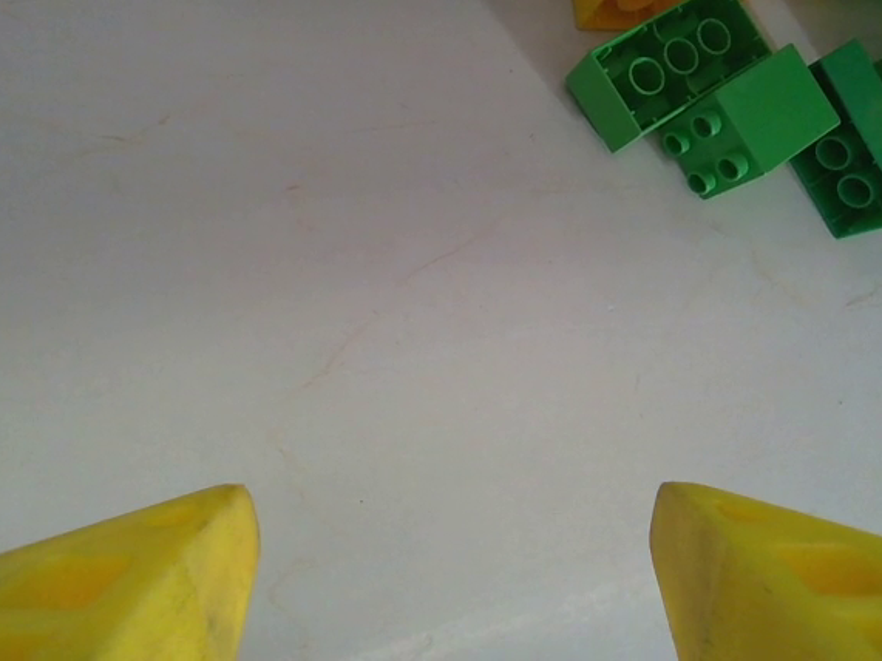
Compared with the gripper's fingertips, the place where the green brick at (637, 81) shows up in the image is higher.
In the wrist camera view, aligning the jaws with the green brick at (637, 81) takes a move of 6.1 cm right and 4.7 cm up.
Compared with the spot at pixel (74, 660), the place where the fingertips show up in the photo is higher.
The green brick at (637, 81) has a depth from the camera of 20.0 cm.
